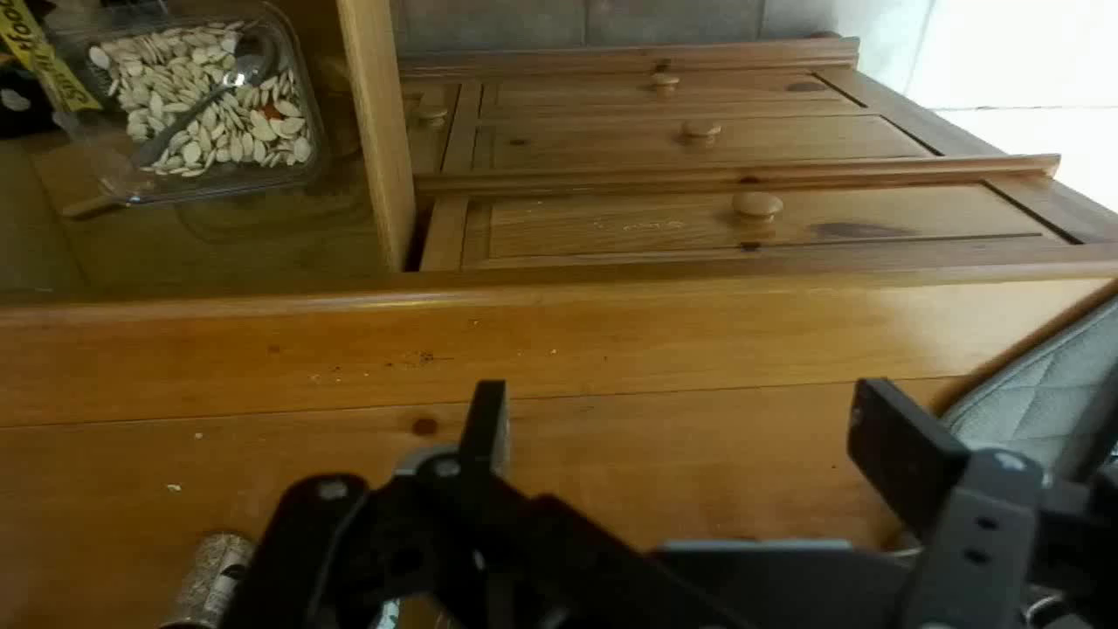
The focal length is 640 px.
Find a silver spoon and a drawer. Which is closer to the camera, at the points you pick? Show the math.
Silver spoon: at (254, 53), depth: about 48.5 cm
Drawer: at (580, 228), depth: about 57.2 cm
Comparison: 48.5 < 57.2
Closer: silver spoon
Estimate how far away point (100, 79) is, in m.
0.505
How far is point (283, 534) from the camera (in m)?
0.096
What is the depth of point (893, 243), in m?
0.550
